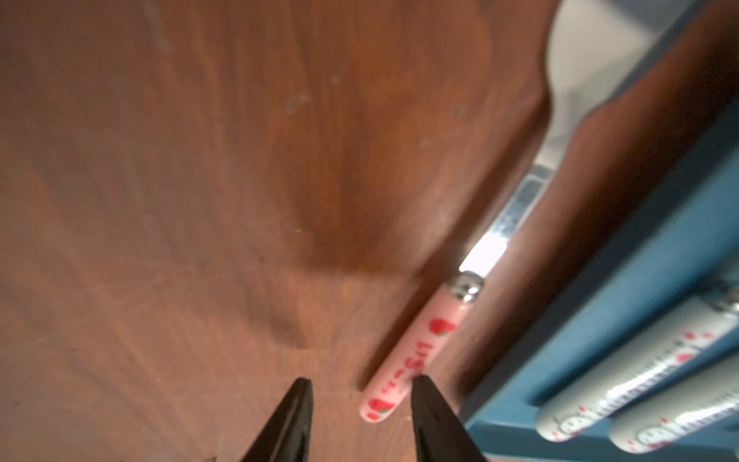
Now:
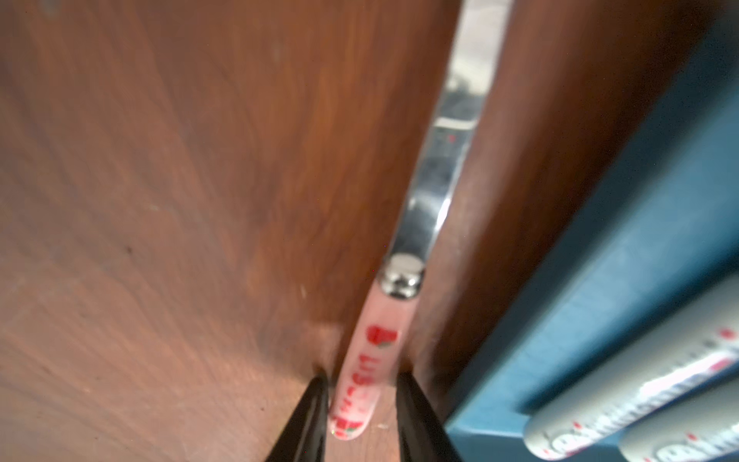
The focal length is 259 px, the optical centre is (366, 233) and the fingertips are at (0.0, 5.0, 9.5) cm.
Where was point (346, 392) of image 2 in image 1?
[393, 375]
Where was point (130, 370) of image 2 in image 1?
[209, 360]
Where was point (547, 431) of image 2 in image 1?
[557, 416]
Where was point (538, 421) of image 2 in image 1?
[548, 409]
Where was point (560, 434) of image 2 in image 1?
[568, 417]
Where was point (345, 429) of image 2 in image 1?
[378, 410]
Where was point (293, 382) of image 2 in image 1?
[347, 374]
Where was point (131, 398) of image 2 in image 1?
[195, 388]
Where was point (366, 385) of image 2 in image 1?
[414, 368]
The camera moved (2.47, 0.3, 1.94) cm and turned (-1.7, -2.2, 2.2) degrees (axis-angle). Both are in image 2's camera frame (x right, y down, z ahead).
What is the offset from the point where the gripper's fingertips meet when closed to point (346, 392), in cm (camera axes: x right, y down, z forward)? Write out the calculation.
In image 1: (393, 375)
Lens distortion: small
Without the rotation = (393, 375) rotated by (1.7, 2.2, -2.2) degrees = (408, 365)
Shift in x = 408 - 346 = 62 px
Pixels from centre = 408 - 366 = 42 px
Depth = (focal length × move right - pixels from centre × move ahead) / shift = (259 × 2.47 - 42 × 1.94) / 62 = (639.73 - 81.48) / 62 = 558.25 / 62 = 9.0 cm
Right of the camera ≈ -0.7 cm
Down from the camera ≈ 5.2 cm
Offset = (right, down, depth) - fingertips = (-0.7, 5.2, 9.0) - (0.0, 5.0, 9.5) = (-0.7, 0.2, -0.5) cm
Is that point where the fingertips would close? yes
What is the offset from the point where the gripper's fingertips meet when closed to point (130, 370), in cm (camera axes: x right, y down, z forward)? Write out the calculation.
In image 1: (209, 360)
Lens distortion: small
Without the rotation = (209, 360) rotated by (1.7, 2.2, -2.2) degrees = (229, 354)
Shift in x = 229 - 130 = 99 px
Pixels from centre = 229 - 366 = -137 px
Depth = (focal length × move right - pixels from centre × move ahead) / shift = (259 × 2.47 - (-137) × 1.94) / 99 = (639.73 - (-265.78)) / 99 = 905.51 / 99 = 9.1 cm
Right of the camera ≈ -8.4 cm
Down from the camera ≈ 4.5 cm
Offset = (right, down, depth) - fingertips = (-8.4, 4.5, 9.1) - (0.0, 5.0, 9.5) = (-8.4, -0.5, -0.4) cm
Is that point where the fingertips would close? no
